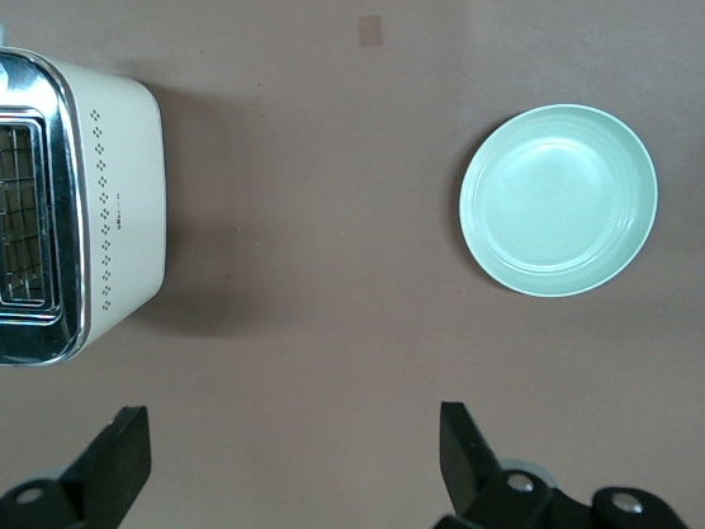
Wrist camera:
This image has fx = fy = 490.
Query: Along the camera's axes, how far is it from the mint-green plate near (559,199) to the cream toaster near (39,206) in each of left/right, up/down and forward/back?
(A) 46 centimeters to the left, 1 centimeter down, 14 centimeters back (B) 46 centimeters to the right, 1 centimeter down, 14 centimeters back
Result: A
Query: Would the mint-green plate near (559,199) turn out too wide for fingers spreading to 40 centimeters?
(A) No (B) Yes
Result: A
